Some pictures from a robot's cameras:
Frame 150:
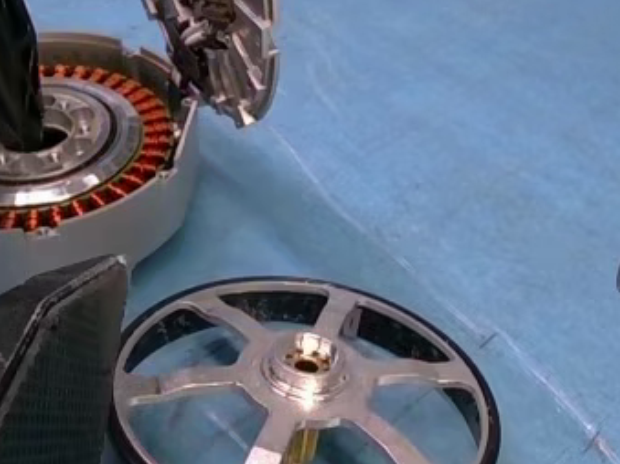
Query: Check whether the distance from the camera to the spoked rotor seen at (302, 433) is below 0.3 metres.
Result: yes
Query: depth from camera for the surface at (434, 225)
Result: 0.249 metres
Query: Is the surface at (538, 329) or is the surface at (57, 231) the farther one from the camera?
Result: the surface at (538, 329)
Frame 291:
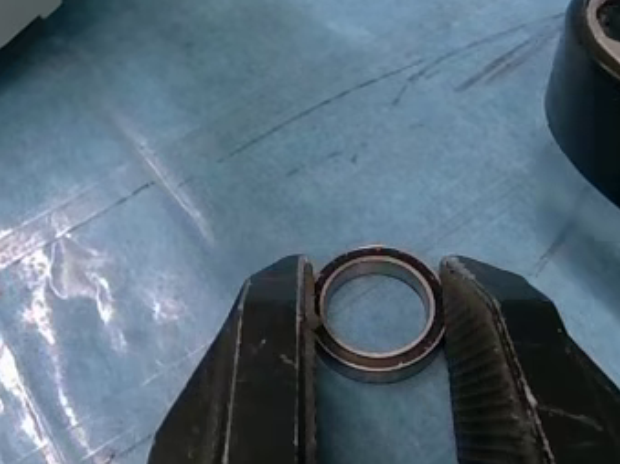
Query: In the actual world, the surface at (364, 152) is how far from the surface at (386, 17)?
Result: 0.038 metres
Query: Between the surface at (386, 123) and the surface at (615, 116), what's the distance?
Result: 0.047 metres
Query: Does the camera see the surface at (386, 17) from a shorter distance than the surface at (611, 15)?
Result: no
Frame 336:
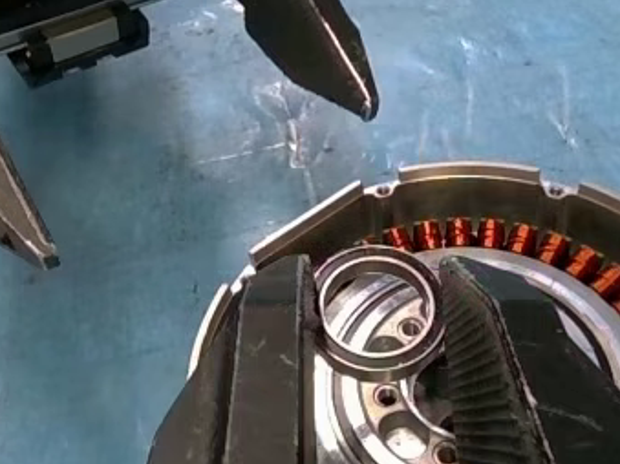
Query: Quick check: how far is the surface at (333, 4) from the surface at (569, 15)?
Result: 0.114 metres
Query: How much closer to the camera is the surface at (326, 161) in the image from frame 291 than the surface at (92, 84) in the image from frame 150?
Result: 0.101 metres
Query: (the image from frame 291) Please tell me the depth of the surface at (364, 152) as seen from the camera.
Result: 0.125 metres
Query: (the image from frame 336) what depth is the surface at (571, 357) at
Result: 0.073 metres
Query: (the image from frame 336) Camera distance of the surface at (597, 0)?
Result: 0.244 metres
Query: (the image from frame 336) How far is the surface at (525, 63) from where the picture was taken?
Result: 0.226 metres
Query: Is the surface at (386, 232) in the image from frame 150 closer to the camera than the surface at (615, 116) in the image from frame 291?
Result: no
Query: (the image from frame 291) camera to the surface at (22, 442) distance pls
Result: 0.097 metres
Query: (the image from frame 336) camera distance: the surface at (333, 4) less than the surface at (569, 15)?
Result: yes
